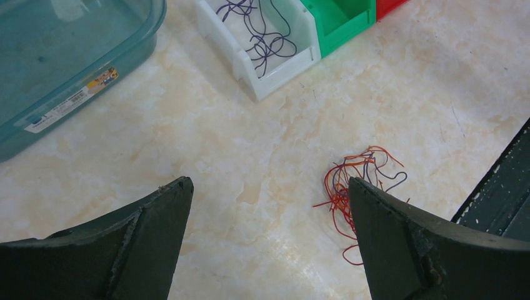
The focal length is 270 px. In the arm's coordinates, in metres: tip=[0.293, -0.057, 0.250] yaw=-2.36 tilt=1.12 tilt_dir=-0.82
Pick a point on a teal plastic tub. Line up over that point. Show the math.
Teal plastic tub: pixel (76, 43)
Going straight down, the gripper lands at: (260, 205)
Offset right in the image ≈ -0.278 m
Offset up in the image ≈ 0.235 m
Image right, in the arm's axes = (cos(yaw), sin(yaw)) = (cos(-2.36), sin(-2.36)) = (-0.710, -0.704)
Image up, in the arm's axes = (-sin(yaw), cos(yaw)) = (0.704, -0.710)
Move = offset right × image right + offset up × image up = -0.278 × (-0.710, -0.704) + 0.235 × (0.704, -0.710) = (0.363, 0.029) m
Target = tip + move = (0.293, -0.057) + (0.363, 0.029) = (0.656, -0.028) m
Distance to move = √(0.363² + 0.029²) = 0.364 m
Lined up before the move (within 0.02 m)? 0.364 ≥ 0.02, so no
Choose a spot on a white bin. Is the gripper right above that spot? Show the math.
White bin: pixel (229, 34)
Going straight down, the gripper lands at: (260, 205)
Offset right in the image ≈ -0.044 m
Offset up in the image ≈ 0.211 m
Image right, in the arm's axes = (cos(yaw), sin(yaw)) = (cos(-2.36), sin(-2.36)) = (-0.710, -0.704)
Image up, in the arm's axes = (-sin(yaw), cos(yaw)) = (0.704, -0.710)
Move = offset right × image right + offset up × image up = -0.044 × (-0.710, -0.704) + 0.211 × (0.704, -0.710) = (0.180, -0.119) m
Target = tip + move = (0.293, -0.057) + (0.180, -0.119) = (0.473, -0.176) m
Distance to move = √(0.180² + (-0.119)²) = 0.216 m
Lined up (within 0.02 m)? 0.216 ≥ 0.02, so no
